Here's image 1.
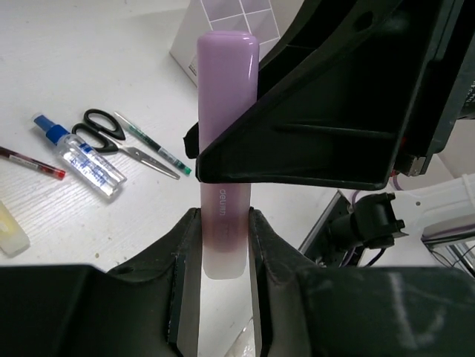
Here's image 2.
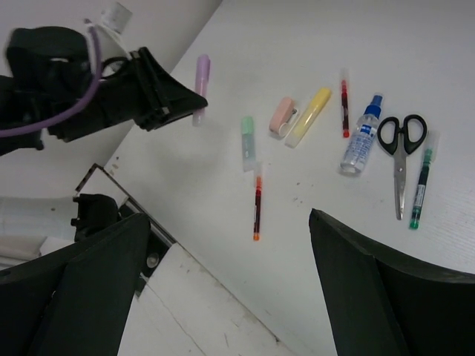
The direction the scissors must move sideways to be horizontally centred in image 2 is left.
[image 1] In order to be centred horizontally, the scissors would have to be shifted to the right.
